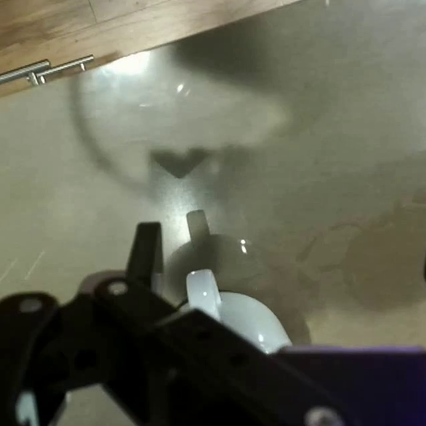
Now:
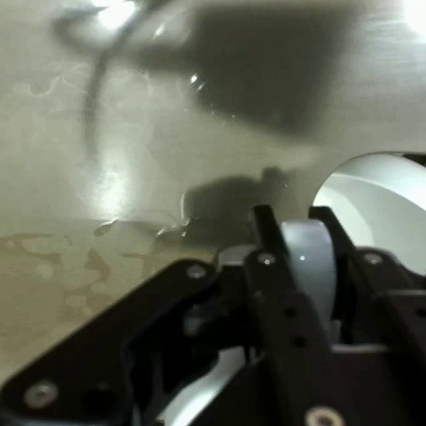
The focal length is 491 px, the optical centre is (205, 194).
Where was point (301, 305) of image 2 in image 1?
on the gripper
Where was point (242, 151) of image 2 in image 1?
[399, 154]
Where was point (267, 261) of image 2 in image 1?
on the gripper
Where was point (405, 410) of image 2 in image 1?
on the gripper
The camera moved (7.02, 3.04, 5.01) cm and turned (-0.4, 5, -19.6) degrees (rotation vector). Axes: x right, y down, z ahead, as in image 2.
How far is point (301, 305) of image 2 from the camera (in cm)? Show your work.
Same point in image 1: it moves with the camera, so can't triangulate
Depth by eye ~ 10.1 cm
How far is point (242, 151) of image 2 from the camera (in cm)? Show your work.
Same point in image 1: (399, 154)
Lens distortion: small
With the camera's turn undone = (399, 154) rotated by (0.4, -5, 19.6) degrees = (354, 210)
Shift in x = 354 - 242 = 112 px
Pixels from centre = 354 - 205 = 149 px
Depth = (focal length * move right - pixels from centre * move ahead) / shift = (491 * 7.02 - 149 * 5.01) / 112 = (3446.82 - 746.49) / 112 = 2700.33 / 112 = 24.1 cm
